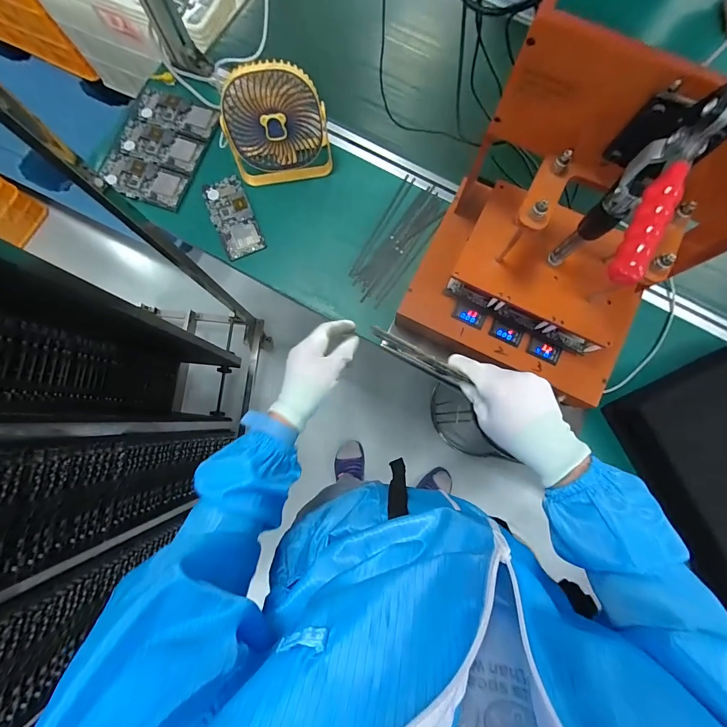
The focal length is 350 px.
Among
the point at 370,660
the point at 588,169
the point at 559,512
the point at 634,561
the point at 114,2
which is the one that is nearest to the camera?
the point at 370,660

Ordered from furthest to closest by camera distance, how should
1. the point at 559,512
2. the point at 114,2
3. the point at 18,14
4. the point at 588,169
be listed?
the point at 18,14
the point at 114,2
the point at 588,169
the point at 559,512

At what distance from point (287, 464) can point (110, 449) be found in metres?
0.37

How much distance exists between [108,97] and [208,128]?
1319 mm

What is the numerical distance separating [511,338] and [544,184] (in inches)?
8.40

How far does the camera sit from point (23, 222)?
4.495 ft

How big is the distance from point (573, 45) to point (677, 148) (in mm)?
122

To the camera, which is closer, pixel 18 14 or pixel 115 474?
pixel 115 474

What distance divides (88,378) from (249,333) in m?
0.53

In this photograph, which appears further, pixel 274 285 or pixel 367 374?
pixel 367 374

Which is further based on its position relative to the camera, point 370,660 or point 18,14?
point 18,14

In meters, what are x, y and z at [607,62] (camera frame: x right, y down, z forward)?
(0.202, -0.249, 0.293)

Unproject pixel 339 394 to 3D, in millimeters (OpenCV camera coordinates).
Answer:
(-88, 111, 1272)

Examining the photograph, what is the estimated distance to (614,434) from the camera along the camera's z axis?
0.58 meters

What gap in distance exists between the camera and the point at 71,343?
72.4 centimetres

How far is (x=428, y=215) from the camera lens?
2.107 feet

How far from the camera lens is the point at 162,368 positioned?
3.177 ft

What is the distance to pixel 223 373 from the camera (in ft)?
3.86

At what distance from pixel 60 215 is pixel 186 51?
1.21 meters

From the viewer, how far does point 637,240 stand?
264mm

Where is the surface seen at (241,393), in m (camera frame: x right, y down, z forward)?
(-0.427, 0.106, 1.234)

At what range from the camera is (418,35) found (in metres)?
0.72

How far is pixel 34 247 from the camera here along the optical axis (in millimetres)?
1441
